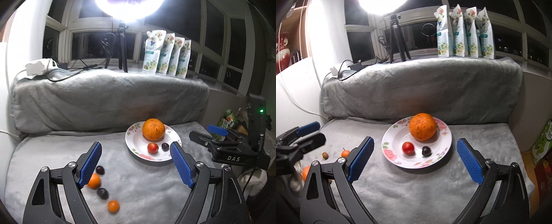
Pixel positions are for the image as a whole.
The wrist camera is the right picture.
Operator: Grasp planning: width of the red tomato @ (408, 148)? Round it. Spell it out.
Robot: three centimetres
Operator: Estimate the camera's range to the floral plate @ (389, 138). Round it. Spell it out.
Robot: twenty-eight centimetres
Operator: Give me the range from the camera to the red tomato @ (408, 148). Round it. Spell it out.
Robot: twenty-four centimetres
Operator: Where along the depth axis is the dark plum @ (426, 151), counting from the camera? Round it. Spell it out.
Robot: twenty-three centimetres
